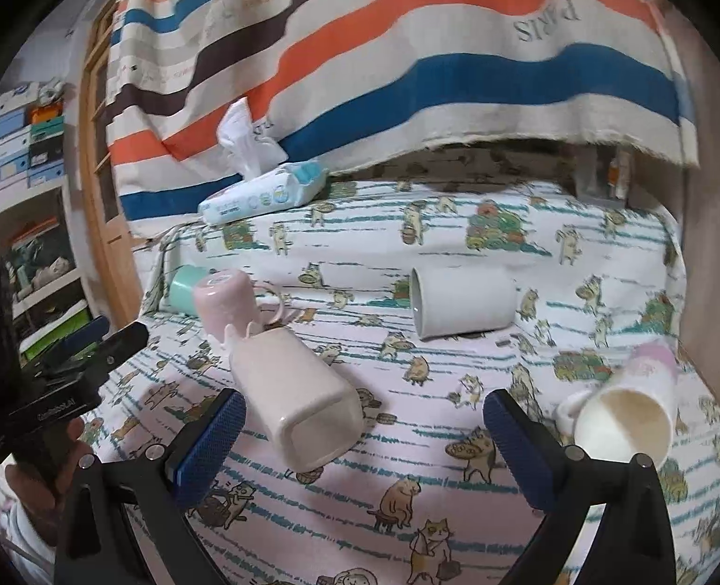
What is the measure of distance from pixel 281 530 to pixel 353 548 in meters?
0.048

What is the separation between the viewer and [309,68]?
34.1 cm

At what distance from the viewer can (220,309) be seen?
31.4 centimetres

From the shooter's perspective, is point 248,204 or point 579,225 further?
point 248,204

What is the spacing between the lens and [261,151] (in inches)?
16.32

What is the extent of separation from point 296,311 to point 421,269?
0.206 m

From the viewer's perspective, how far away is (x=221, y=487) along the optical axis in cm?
16.2

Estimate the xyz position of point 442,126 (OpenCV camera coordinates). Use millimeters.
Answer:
(90, -184, 271)

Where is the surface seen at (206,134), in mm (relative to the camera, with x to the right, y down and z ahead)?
(-289, -300, 426)

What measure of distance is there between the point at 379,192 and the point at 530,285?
0.852 ft

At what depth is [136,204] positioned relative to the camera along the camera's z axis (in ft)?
1.570

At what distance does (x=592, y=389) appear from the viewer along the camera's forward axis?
0.180 meters

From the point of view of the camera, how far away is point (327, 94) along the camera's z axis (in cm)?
36.0

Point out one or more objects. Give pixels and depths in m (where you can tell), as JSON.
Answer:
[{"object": "pink-and-white mug", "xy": [627, 403]}, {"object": "beige square cup", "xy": [295, 394], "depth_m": 0.168}, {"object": "grey cup", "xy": [464, 303], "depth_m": 0.286}]

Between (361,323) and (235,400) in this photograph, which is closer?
(235,400)

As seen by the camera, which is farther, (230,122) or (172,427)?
(230,122)

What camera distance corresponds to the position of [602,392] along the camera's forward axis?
0.414ft

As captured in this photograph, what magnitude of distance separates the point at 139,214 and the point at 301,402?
24.32 inches
